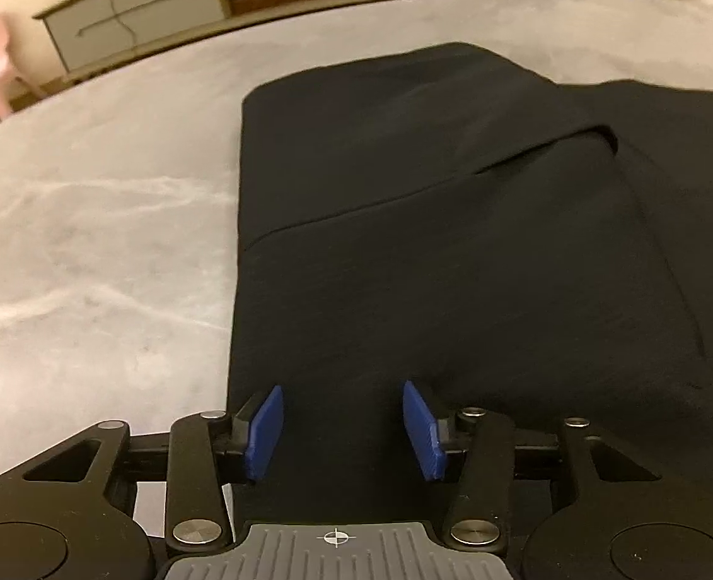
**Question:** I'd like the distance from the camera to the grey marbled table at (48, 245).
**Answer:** about 0.280 m

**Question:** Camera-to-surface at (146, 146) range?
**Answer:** about 0.329 m

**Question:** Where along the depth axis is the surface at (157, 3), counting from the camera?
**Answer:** about 1.276 m

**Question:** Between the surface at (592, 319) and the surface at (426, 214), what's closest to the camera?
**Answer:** the surface at (592, 319)

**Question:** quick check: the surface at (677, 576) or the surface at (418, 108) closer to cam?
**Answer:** the surface at (677, 576)

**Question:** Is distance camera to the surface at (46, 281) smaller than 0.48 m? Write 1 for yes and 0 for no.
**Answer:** 1

